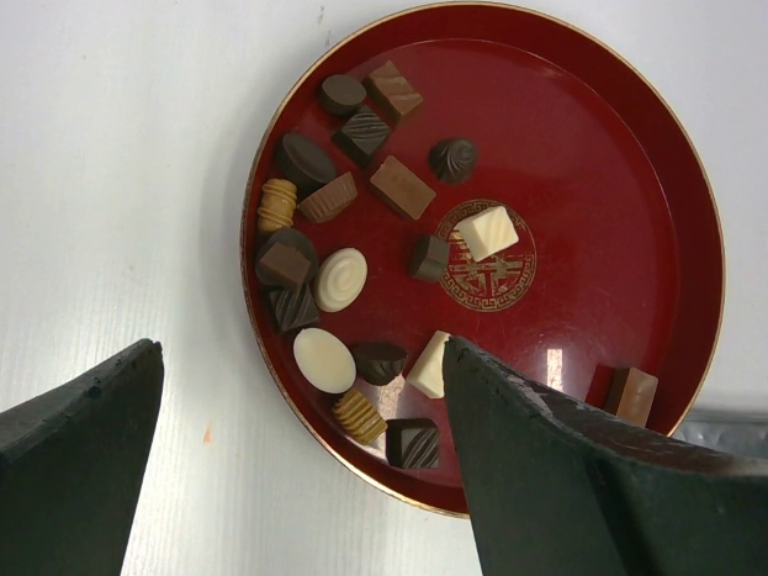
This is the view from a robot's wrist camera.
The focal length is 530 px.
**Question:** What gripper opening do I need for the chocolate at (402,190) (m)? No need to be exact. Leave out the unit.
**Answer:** 0.02

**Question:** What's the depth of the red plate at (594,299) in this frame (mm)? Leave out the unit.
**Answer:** 339

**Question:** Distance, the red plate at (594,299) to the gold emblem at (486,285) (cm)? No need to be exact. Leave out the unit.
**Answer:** 8

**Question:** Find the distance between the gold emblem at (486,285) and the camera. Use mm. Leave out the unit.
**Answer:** 326

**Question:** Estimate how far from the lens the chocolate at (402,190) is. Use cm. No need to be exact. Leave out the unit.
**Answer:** 31

